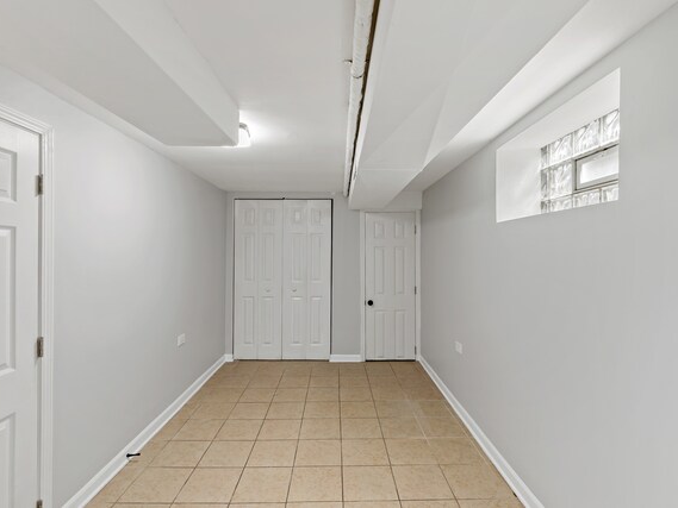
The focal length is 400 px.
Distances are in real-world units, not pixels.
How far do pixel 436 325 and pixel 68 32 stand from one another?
4388 mm

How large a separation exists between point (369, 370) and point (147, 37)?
15.2 feet

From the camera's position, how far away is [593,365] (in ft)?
6.03

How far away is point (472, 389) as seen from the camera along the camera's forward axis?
3483 mm

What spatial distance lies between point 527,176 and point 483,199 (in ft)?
1.57

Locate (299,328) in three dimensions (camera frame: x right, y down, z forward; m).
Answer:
(-0.56, 1.08, 5.72)

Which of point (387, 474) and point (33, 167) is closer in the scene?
point (33, 167)

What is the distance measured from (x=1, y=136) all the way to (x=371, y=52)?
1.70m

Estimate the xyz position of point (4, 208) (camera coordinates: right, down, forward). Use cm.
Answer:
(-154, -21, 182)

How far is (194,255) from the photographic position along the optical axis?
443 cm

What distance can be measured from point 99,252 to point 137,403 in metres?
1.28

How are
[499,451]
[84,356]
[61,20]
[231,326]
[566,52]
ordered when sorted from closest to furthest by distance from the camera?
[61,20], [566,52], [84,356], [499,451], [231,326]

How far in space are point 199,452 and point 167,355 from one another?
985mm

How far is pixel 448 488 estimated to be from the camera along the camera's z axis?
261 cm

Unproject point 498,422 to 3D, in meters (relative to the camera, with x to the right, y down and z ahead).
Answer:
(1.15, 1.22, 2.89)

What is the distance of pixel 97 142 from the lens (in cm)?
252

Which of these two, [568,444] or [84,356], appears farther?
[84,356]

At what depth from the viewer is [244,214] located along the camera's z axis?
18.7 ft

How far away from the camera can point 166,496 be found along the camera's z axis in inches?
98.4

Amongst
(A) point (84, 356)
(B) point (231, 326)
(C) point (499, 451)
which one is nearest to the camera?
(A) point (84, 356)

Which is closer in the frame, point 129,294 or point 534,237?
point 534,237

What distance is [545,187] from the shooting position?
277 cm

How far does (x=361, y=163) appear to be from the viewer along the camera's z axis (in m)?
2.76
